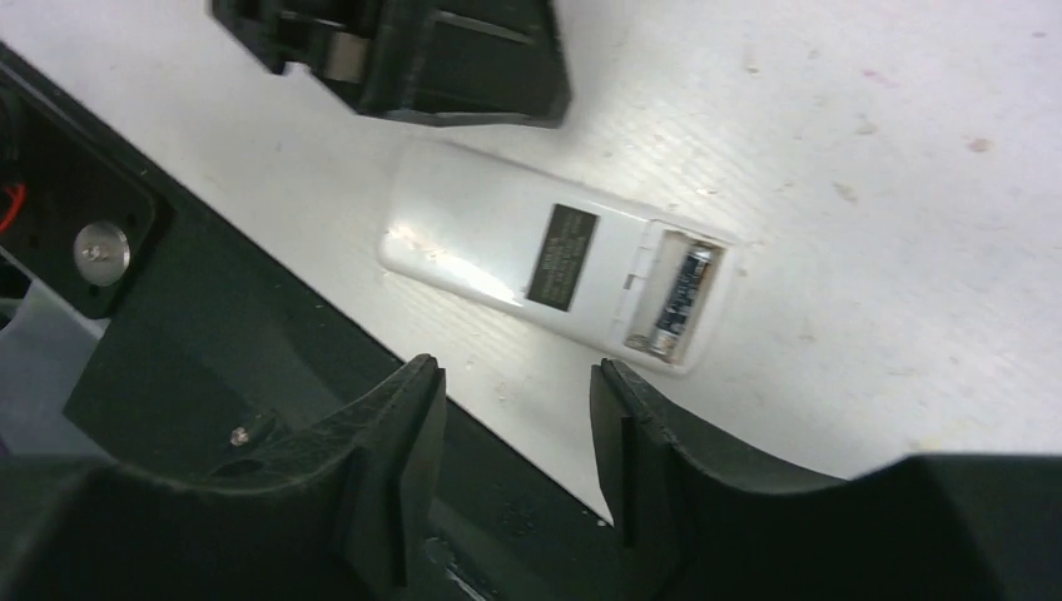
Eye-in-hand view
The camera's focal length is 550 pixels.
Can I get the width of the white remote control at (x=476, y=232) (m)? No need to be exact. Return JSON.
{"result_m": 0.05}

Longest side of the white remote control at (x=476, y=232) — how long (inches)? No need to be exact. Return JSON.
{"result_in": 5}

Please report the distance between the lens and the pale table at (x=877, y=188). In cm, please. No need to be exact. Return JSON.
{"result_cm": 19}

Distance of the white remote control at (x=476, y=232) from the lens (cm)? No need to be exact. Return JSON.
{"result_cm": 21}

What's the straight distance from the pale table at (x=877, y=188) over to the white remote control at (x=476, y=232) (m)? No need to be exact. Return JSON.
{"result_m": 0.15}

